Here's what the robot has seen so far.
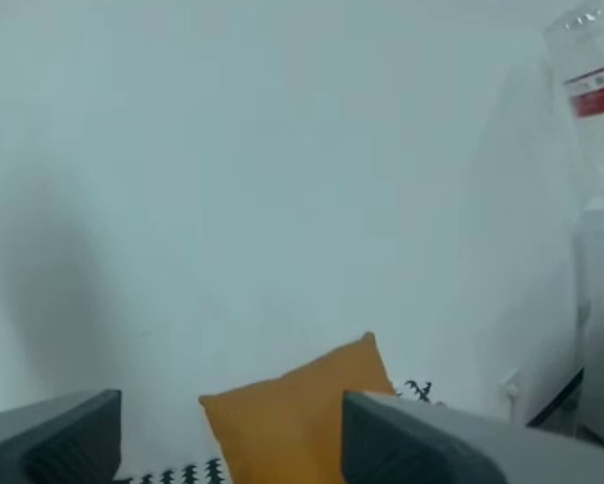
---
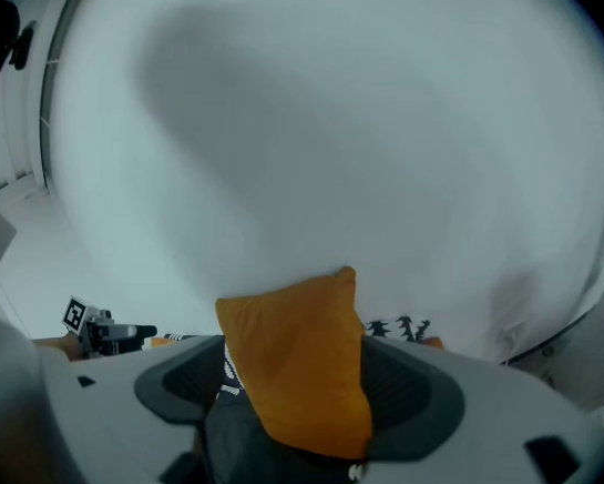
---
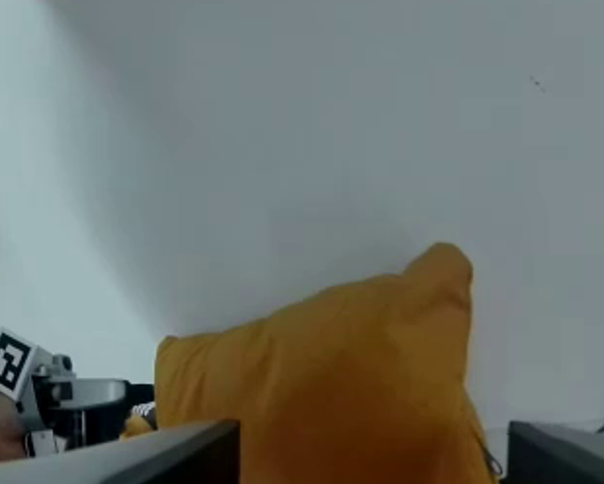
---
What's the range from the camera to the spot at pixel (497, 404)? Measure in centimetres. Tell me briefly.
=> 15.7 centimetres, roughly.
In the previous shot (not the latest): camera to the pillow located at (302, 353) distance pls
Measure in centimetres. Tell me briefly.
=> Estimated at 25.9 centimetres.
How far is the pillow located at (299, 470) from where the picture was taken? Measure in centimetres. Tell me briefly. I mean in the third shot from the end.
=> Maybe 40.6 centimetres.
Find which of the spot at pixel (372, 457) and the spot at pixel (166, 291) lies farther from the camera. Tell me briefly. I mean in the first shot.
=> I think the spot at pixel (166, 291).
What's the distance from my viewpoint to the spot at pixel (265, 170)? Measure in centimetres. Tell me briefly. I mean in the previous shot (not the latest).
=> That's 25.3 centimetres.
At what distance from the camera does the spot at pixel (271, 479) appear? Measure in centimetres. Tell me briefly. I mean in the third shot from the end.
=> Roughly 39.9 centimetres from the viewpoint.
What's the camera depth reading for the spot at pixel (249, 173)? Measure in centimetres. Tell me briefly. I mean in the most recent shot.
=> It's 18.5 centimetres away.
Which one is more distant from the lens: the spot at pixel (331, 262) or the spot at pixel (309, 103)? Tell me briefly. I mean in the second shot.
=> The spot at pixel (331, 262), I'd say.
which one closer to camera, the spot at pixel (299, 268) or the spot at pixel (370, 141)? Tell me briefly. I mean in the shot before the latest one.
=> The spot at pixel (370, 141), I think.
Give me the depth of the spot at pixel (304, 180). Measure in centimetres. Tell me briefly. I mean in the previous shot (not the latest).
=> I'd estimate 24.8 centimetres.
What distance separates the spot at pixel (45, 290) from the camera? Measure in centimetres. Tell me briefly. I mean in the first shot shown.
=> It's 41.5 centimetres away.
